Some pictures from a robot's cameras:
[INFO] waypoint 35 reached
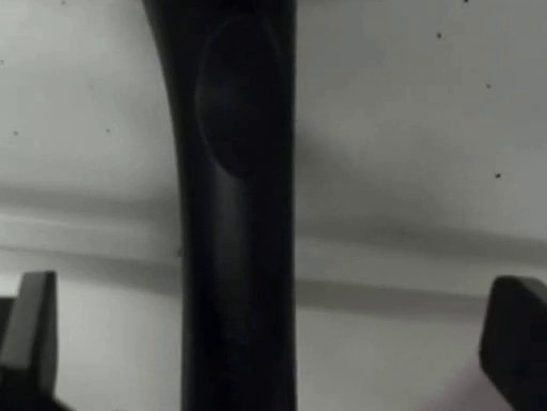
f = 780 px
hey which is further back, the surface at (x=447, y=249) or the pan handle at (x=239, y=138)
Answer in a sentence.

Comparing the surface at (x=447, y=249) with the pan handle at (x=239, y=138), the object at greater depth is the surface at (x=447, y=249).

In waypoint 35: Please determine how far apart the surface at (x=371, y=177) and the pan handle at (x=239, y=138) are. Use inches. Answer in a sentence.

The actual distance between the surface at (x=371, y=177) and the pan handle at (x=239, y=138) is close to 3.7 inches.

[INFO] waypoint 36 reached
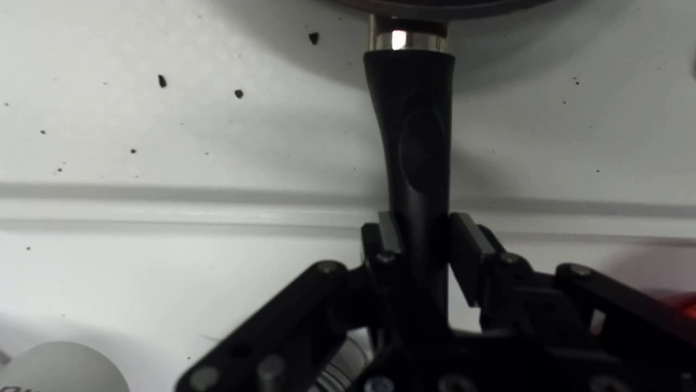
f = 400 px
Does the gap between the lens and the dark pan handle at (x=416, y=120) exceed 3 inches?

Yes.

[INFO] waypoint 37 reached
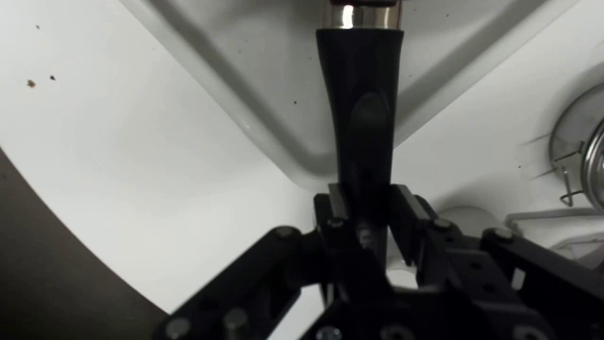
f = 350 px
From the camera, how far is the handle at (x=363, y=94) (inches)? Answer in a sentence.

From the look of it, the handle at (x=363, y=94) is 5.9 inches from the camera.

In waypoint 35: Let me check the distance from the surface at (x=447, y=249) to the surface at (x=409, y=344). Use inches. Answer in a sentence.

The 3D distance between the surface at (x=447, y=249) and the surface at (x=409, y=344) comes to 1.3 inches.

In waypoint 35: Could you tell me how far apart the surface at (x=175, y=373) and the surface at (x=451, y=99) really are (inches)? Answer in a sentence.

The surface at (x=451, y=99) lies at a distance from the surface at (x=175, y=373) of about 4.8 inches.

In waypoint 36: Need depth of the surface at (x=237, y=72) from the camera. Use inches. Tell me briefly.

The surface at (x=237, y=72) is at a depth of 8.9 inches.

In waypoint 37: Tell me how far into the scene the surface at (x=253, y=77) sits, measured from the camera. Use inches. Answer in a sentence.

The estimated depth of the surface at (x=253, y=77) from the camera is 8.6 inches.

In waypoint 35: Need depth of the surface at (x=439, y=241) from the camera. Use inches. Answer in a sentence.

Looking through the camera, the surface at (x=439, y=241) is about 10.5 inches away.

